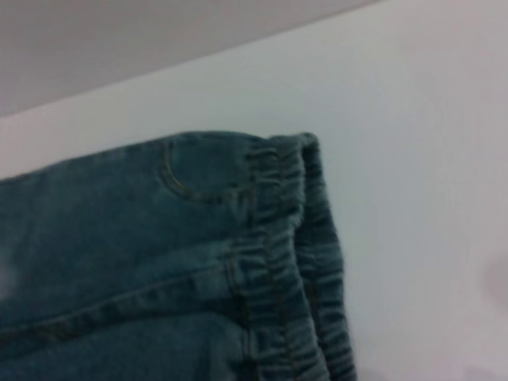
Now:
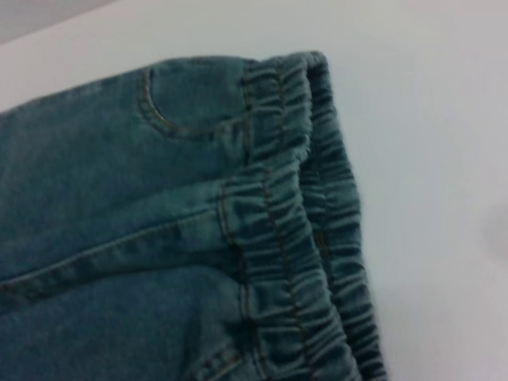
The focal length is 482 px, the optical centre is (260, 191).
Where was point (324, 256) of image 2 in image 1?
[312, 306]
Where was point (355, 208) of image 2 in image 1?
[339, 267]
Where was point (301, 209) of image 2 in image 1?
[294, 267]
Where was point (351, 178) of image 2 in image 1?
[336, 241]
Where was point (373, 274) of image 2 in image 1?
[353, 323]
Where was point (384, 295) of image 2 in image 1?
[362, 341]
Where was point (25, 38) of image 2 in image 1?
[57, 106]
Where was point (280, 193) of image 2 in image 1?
[278, 253]
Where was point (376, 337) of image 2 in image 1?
[353, 375]
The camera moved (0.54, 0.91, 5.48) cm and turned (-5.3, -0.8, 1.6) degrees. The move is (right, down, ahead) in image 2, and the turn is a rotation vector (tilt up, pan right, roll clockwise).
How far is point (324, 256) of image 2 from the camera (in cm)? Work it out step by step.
Same point in image 1: (312, 306)
Lens distortion: small
With the camera's turn undone = (312, 306) rotated by (5.3, 0.8, -1.6) degrees = (320, 258)
Disparity in x = 320 - 324 = -4 px, too small to triangulate
Estimated depth ≈ 23.2 cm
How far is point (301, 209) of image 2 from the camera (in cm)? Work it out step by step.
Same point in image 1: (294, 267)
Lens distortion: small
With the camera's turn undone = (294, 267) rotated by (5.3, 0.8, -1.6) degrees = (302, 221)
Disparity in y = 221 - 209 = 12 px
Pixels from centre = 221 - 191 = 30 px
Depth = (focal length · move down - pixels from centre · move ahead) / disparity = (482 · 0.91 - 30 · 5.48) / 12 = (438.62 - 164.4) / 12 = 274.22 / 12 = 22.9 cm
